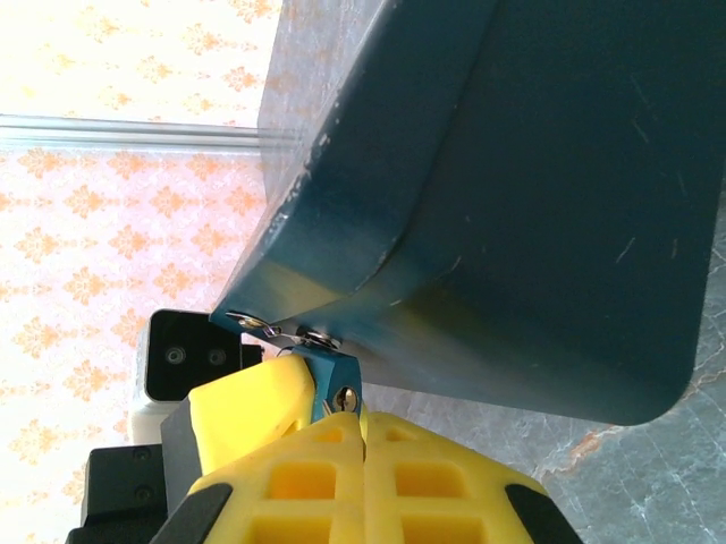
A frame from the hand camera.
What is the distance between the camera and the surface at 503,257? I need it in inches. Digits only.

2.6

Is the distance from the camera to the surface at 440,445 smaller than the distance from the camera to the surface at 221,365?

Yes

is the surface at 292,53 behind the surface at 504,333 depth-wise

Yes

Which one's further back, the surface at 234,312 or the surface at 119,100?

surface at 119,100

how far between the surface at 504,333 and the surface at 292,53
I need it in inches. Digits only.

21.4

